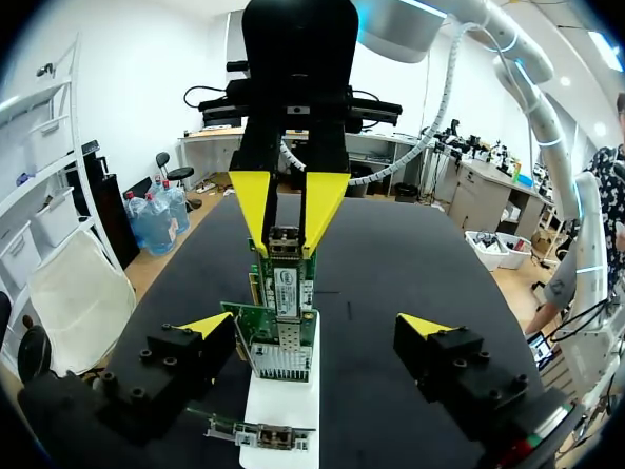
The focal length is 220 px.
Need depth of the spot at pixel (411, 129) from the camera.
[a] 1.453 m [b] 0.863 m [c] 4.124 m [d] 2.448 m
d

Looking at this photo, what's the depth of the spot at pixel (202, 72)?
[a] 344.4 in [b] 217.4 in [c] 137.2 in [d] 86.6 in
d

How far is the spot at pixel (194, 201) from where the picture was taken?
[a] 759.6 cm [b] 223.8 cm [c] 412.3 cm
b

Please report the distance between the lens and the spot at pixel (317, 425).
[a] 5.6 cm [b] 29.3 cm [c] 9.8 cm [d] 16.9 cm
d

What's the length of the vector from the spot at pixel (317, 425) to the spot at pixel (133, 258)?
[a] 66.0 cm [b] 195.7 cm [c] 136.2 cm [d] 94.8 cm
b

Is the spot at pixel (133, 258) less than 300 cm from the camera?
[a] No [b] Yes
b

